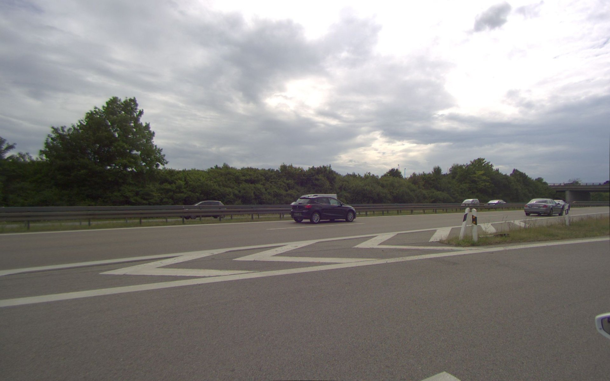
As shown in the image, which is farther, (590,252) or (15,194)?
(15,194)

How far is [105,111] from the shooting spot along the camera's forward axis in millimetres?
33544

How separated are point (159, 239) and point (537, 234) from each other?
1272 cm

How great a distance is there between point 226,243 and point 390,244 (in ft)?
15.1

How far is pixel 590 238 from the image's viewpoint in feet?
34.7

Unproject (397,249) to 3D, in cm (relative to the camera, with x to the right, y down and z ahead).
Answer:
(234, 142, 812)

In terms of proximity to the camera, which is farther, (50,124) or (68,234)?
(50,124)

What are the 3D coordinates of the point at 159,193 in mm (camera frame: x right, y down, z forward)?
(-15774, 71, 33286)

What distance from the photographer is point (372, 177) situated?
6314 centimetres

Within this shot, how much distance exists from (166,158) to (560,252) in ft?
120

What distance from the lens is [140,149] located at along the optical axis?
110 feet

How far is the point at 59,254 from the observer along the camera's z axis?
7.17 m

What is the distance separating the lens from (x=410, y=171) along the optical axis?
2808 inches

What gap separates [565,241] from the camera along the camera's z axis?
9.96 meters

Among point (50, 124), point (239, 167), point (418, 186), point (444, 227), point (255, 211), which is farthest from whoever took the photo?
point (418, 186)

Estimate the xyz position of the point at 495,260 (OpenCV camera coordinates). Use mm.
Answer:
(4310, 1478, 7149)

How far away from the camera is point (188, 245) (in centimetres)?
840

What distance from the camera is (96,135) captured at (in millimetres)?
29479

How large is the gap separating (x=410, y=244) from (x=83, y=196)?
32.5m

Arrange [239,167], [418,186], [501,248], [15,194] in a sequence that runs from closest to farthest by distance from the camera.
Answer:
1. [501,248]
2. [15,194]
3. [239,167]
4. [418,186]

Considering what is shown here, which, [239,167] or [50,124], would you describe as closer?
[50,124]

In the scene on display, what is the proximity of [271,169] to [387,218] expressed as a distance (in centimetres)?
2953

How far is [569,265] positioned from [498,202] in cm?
3766
